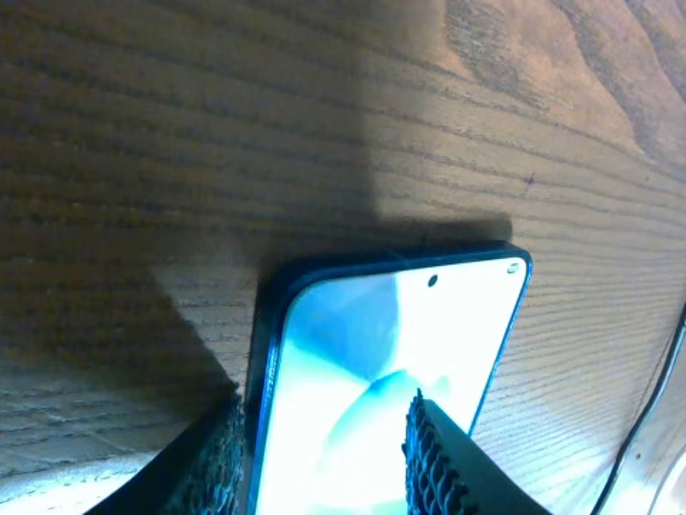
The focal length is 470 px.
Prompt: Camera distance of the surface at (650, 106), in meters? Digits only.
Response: 0.148

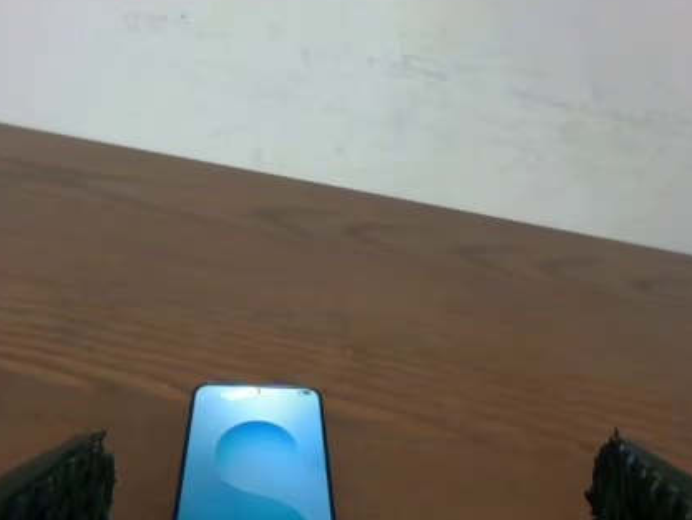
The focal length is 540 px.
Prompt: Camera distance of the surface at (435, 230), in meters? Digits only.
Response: 0.570

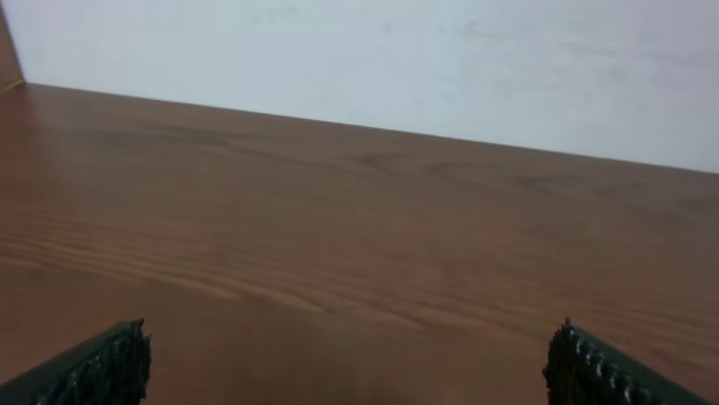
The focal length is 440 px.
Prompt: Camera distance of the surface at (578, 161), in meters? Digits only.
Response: 0.592

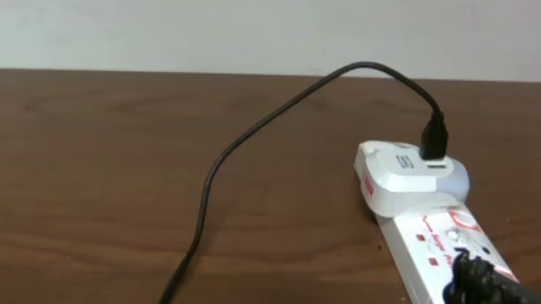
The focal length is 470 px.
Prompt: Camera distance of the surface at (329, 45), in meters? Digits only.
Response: 0.619

